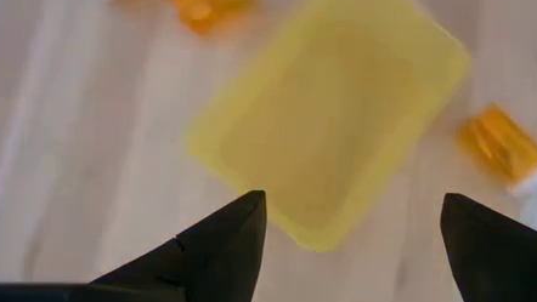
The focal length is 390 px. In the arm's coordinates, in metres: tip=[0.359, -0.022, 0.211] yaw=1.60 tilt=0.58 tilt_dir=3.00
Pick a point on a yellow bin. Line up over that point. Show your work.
Yellow bin: at (309, 130)
Spot straight below the gripper: (303, 226)
Gap right in the image ≈ 0.004 m
Gap up in the image ≈ 0.080 m
Image right, in the arm's axes = (cos(yaw), sin(yaw)) = (cos(1.60), sin(1.60)) = (-0.029, 1.000)
Image up, in the arm's axes = (-sin(yaw), cos(yaw)) = (-1.000, -0.029)
Move = gap right × image right + gap up × image up = 0.004 × (-0.029, 1.000) + 0.080 × (-1.000, -0.029) = (-0.080, 0.002) m
New position = tip + move = (0.359, -0.022) + (-0.080, 0.002) = (0.279, -0.020) m
Length of the move = √((-0.080)² + 0.002²) = 0.080 m
Already lined up (within 0.02 m)? 0.080 ≥ 0.02, so no
